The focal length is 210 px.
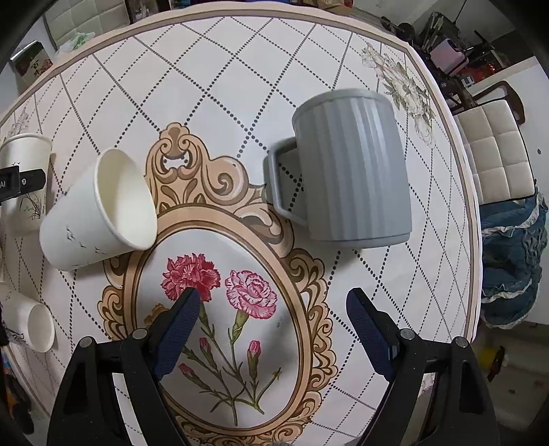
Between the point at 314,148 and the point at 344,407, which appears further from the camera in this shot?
the point at 344,407

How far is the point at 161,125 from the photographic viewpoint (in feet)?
0.50

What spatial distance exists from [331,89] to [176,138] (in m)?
0.17

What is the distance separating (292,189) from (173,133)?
116 millimetres

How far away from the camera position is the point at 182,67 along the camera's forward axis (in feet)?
0.51

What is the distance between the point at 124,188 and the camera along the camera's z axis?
12.9 cm

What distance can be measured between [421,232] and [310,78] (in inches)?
8.76

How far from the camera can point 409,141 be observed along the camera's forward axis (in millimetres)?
214

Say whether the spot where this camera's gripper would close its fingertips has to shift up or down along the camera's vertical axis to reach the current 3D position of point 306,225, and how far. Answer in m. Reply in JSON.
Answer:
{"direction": "up", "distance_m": 0.042}

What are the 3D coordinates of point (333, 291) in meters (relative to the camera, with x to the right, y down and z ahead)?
(0.055, 0.053, 0.183)

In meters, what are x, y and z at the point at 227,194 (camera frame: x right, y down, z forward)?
(-0.036, -0.032, 0.165)

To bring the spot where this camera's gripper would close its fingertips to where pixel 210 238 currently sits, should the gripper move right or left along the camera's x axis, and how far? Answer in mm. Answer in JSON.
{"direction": "left", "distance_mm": 50}

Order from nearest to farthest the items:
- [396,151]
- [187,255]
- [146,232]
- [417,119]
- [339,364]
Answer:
1. [396,151]
2. [146,232]
3. [187,255]
4. [339,364]
5. [417,119]

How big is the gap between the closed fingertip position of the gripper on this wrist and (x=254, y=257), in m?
0.05

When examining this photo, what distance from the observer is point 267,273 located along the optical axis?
0.17 m

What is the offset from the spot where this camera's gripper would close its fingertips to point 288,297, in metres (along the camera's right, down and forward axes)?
(0.012, 0.018, 0.044)

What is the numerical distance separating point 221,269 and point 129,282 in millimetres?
83

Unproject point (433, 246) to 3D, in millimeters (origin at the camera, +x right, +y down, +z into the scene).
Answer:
(209, 17, 217)

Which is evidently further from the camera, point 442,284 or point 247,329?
point 442,284

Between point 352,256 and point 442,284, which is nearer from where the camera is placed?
point 352,256

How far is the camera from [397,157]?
111 mm

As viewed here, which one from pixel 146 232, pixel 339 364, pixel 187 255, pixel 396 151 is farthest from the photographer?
pixel 339 364

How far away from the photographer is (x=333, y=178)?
117 millimetres

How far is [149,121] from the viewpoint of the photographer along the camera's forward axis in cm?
15.0

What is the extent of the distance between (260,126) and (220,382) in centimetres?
23.9

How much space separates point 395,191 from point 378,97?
0.06m

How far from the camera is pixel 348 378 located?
0.613ft
